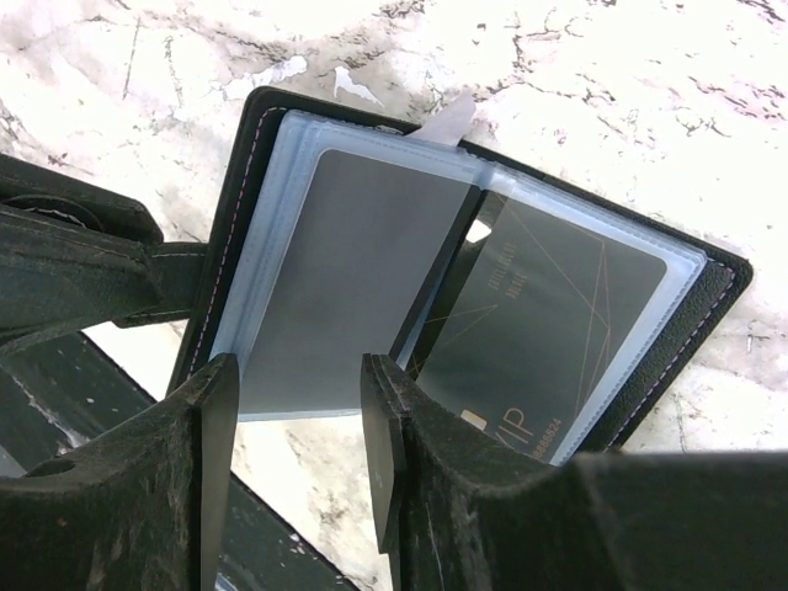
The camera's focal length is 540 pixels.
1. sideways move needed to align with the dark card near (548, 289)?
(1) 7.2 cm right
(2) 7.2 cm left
1
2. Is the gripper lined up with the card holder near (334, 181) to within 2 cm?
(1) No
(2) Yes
1
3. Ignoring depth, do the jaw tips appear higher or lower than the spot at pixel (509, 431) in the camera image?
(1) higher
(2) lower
1
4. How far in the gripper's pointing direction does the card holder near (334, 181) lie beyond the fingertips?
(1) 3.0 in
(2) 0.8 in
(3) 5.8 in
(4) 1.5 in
2
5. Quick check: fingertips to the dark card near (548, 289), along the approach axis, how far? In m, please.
0.019 m
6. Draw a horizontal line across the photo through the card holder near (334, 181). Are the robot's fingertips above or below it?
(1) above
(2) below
2
